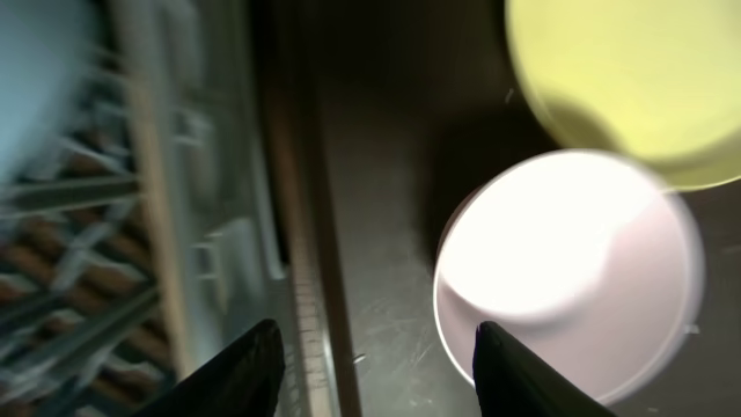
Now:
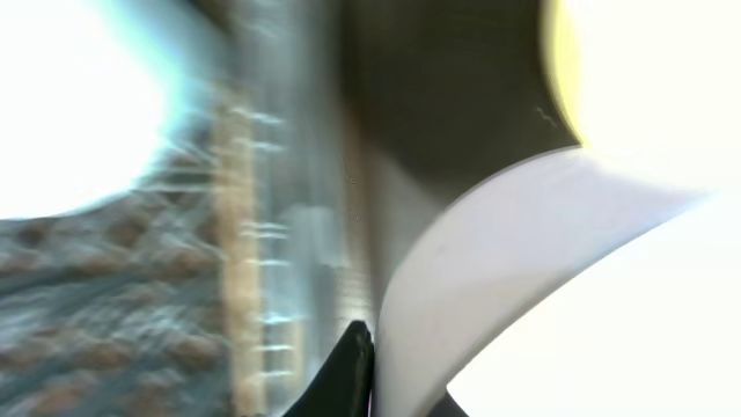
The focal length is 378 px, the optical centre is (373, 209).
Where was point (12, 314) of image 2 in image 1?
out of view
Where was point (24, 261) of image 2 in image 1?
out of view
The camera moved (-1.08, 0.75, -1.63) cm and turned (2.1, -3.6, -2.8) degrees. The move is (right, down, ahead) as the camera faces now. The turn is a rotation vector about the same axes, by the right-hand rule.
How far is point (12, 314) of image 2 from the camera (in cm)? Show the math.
Match in image 1: out of view, so can't triangulate
Depth by eye: about 21.3 cm
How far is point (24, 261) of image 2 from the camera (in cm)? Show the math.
Match in image 1: out of view, so can't triangulate
Depth by eye: about 21.0 cm
